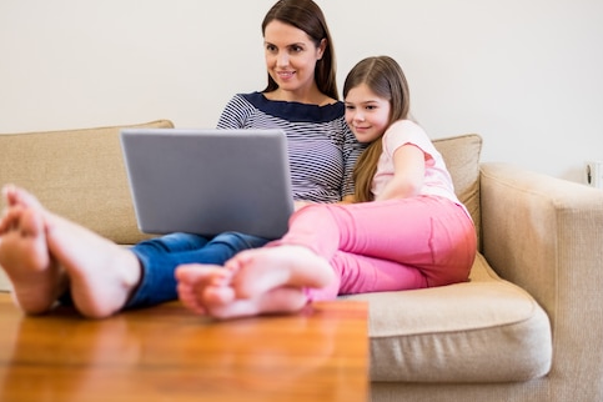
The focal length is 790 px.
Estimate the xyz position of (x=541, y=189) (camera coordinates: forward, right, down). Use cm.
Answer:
(176, 53, -3)

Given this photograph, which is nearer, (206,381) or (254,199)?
(206,381)

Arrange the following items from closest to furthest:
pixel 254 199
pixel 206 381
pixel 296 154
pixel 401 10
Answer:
pixel 206 381 < pixel 254 199 < pixel 296 154 < pixel 401 10

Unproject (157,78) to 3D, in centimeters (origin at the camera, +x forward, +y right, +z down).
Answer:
(262, -48, -41)

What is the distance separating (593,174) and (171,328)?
5.76ft

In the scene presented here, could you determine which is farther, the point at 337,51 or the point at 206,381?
the point at 337,51

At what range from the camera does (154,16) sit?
2.61 meters

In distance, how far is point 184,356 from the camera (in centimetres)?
100

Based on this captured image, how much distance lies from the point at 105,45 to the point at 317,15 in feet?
2.68

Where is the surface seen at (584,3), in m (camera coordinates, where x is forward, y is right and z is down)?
(2.50, 0.90, -0.63)

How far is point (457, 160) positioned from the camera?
2.28 metres

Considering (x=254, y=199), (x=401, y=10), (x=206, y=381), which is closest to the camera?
(x=206, y=381)

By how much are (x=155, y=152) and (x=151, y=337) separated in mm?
497

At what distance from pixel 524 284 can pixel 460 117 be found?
2.87 ft

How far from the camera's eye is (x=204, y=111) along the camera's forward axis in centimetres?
262

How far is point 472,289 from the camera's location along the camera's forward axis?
5.56 feet

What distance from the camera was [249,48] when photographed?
259 centimetres

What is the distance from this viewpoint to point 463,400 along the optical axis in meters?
1.60

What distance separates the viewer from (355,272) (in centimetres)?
160

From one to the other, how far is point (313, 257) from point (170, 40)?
5.16ft

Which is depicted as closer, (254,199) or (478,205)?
(254,199)

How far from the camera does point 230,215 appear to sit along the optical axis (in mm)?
1552

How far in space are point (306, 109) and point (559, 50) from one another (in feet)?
2.90
